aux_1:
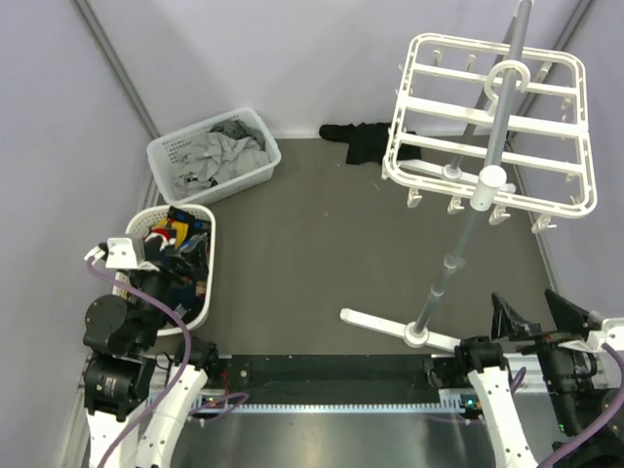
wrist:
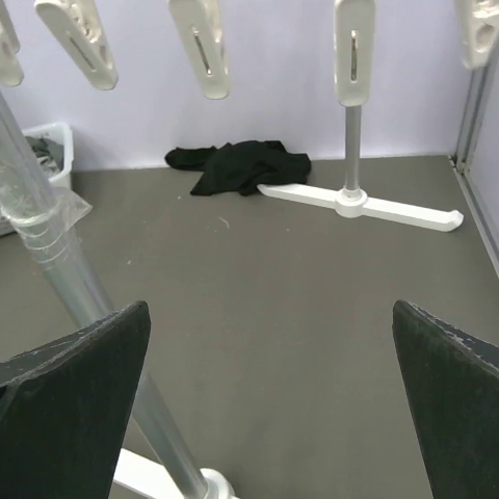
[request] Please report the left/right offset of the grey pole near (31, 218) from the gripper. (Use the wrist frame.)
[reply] Around 4.2 inches to the left.
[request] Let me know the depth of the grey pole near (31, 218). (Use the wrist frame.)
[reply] The camera is 7.0 inches from the grey pole near (31, 218).
